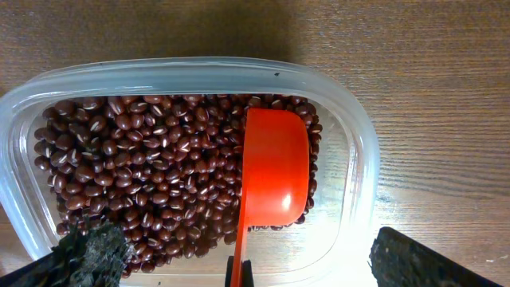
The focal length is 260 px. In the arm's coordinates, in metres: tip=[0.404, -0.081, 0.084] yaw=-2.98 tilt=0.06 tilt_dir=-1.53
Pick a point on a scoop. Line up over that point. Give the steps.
Scoop: at (275, 152)
Where the gripper would land: (252, 210)
Gap right in the picture ≈ 0.010 m
Gap up in the picture ≈ 0.024 m
Picture right, in the arm's axes = (cos(yaw), sin(yaw)) = (cos(-2.98), sin(-2.98)) = (-0.987, -0.161)
Picture up, in the arm's axes = (-sin(yaw), cos(yaw)) = (0.161, -0.987)
Move = gap right × picture right + gap up × picture up = 0.010 × (-0.987, -0.161) + 0.024 × (0.161, -0.987) = (-0.006, -0.025) m
Target = tip + move = (0.404, -0.081) + (-0.006, -0.025) = (0.398, -0.106) m
Distance to move = √((-0.006)² + (-0.025)²) = 0.026 m
Lined up before moving (within 0.02 m)? 0.026 ≥ 0.02, so no
